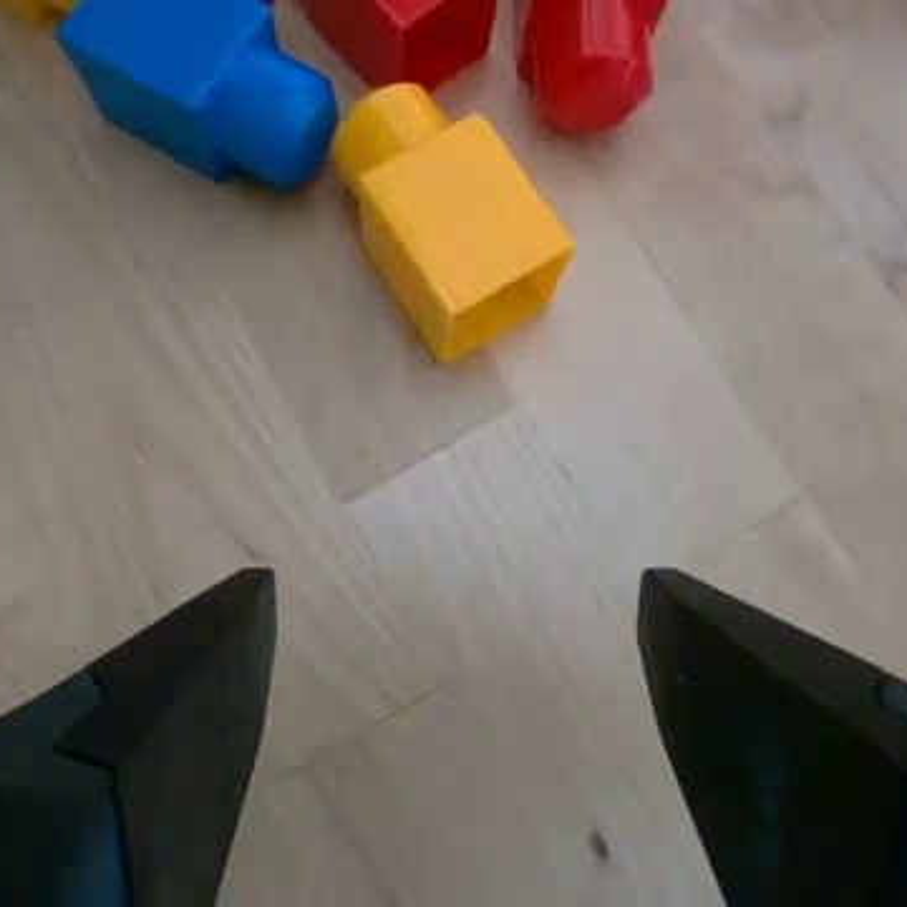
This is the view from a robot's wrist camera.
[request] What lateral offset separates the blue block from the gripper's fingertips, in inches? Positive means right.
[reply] -2.0
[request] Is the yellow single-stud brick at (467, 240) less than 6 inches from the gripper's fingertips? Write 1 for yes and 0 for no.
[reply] 1
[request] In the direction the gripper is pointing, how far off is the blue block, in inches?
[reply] 3.9
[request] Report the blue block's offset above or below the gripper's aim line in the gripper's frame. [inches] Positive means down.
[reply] -2.8
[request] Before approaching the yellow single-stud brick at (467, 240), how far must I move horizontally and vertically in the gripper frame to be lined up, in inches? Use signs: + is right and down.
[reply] 0.3, -1.5
